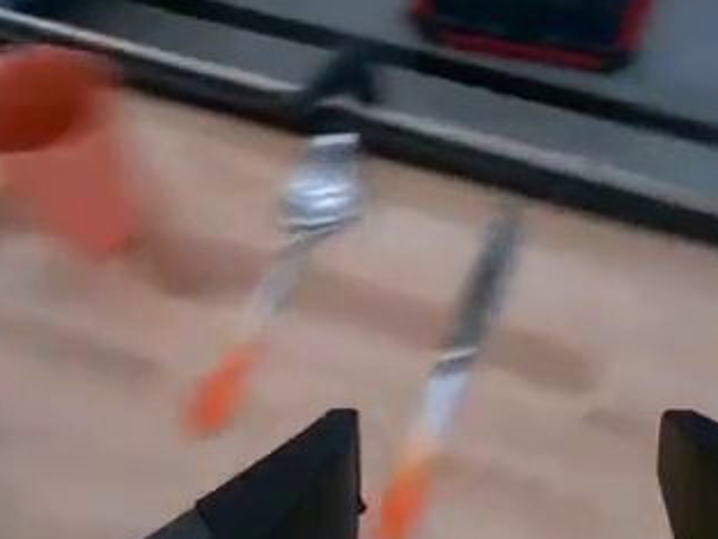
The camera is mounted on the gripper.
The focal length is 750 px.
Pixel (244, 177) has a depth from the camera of 509 millimetres.
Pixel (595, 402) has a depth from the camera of 406 millimetres.
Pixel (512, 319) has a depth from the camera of 439 millimetres.
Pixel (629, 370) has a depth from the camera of 416 millimetres.
